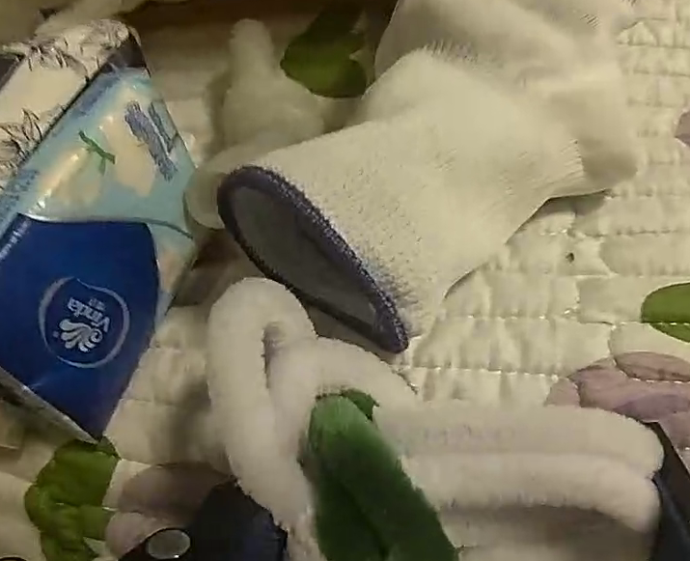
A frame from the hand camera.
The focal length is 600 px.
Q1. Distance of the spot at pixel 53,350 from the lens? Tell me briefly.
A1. From the lens, the spot at pixel 53,350 is about 11.2 centimetres away.

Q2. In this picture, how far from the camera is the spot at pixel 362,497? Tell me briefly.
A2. The spot at pixel 362,497 has a depth from the camera of 8.7 centimetres.

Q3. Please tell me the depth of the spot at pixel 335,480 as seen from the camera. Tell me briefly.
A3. Seen from the camera, the spot at pixel 335,480 lies at a depth of 9.1 centimetres.

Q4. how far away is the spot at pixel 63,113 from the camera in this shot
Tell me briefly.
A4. Seen from the camera, the spot at pixel 63,113 lies at a depth of 14.1 centimetres.

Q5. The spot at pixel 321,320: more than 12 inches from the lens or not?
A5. Nope.

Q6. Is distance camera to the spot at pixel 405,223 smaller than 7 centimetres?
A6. Nope.

